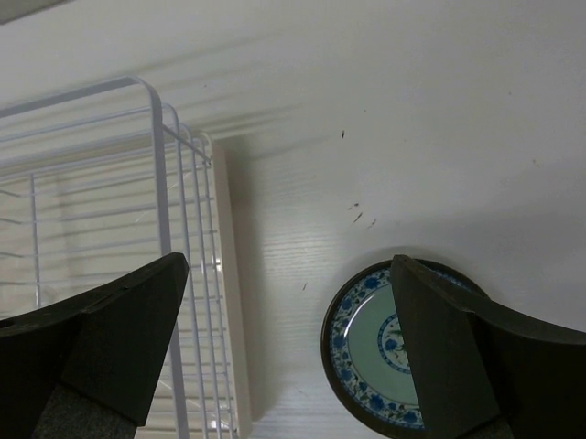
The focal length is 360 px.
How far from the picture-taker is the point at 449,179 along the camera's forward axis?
30.7 centimetres

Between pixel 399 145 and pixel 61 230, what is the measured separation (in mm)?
361

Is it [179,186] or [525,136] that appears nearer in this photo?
[179,186]

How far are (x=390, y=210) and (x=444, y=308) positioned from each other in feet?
0.75

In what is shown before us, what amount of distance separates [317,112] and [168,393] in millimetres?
303

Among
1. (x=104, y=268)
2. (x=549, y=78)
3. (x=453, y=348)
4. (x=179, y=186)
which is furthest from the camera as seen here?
(x=104, y=268)

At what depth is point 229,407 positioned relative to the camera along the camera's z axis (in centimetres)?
29.5

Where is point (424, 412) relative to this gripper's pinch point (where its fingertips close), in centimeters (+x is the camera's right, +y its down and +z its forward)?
(4.4, 4.2, -3.9)

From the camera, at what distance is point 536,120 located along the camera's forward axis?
0.29m

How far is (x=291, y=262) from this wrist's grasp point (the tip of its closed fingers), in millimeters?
190

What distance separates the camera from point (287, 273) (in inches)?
13.33

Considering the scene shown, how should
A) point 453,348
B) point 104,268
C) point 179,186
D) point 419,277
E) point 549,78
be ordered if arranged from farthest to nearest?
point 104,268 > point 549,78 > point 179,186 > point 419,277 > point 453,348

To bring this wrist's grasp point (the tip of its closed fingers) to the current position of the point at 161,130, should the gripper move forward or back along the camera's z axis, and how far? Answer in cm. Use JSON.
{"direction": "forward", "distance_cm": 7.4}

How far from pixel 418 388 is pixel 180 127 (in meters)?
0.33

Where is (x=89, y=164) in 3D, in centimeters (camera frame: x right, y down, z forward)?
(-22.6, -5.6, 38.0)

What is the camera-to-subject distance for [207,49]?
1.211ft

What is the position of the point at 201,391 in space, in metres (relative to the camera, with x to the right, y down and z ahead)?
(-0.092, 0.162, 0.330)

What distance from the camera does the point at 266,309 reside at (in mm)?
342

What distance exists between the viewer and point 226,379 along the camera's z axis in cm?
29.7

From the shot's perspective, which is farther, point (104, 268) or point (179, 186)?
point (104, 268)

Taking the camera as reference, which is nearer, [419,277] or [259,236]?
[419,277]

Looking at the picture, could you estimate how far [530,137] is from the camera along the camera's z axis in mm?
293

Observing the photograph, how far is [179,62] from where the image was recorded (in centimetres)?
37.6

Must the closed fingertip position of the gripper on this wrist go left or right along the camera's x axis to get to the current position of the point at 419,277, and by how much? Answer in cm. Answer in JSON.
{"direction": "right", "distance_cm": 4.4}

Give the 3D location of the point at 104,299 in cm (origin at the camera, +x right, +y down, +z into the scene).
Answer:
(-5.1, 2.2, 9.3)

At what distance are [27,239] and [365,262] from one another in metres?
0.37

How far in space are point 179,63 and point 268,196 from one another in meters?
0.17
